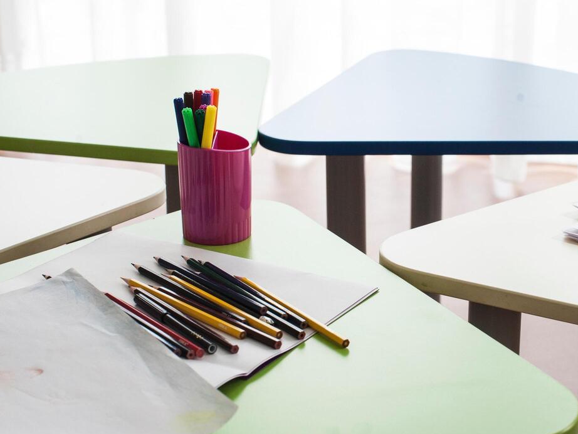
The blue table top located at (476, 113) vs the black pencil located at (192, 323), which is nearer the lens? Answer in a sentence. Between the blue table top located at (476, 113) and the black pencil located at (192, 323), the one more in the foreground is the black pencil.
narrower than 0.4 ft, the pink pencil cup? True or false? True
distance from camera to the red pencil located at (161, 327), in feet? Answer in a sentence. The estimated depth of the red pencil located at (161, 327) from the camera is 3.6 ft.
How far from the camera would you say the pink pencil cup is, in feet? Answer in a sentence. Measured from the camera, the pink pencil cup is 4.3 ft away.
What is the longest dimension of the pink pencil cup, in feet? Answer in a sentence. Judging from the image, the pink pencil cup is about 0.4 ft long.
